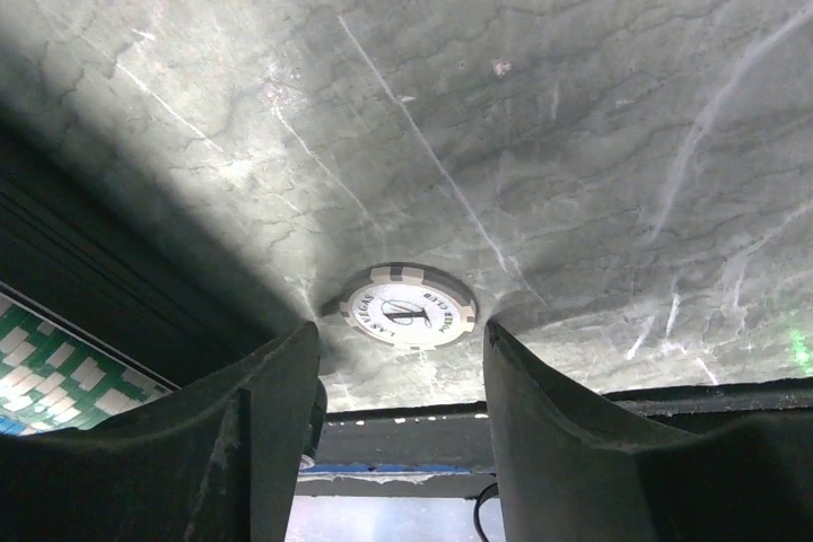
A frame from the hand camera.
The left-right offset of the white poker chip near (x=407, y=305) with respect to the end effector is 0.003 m to the right.
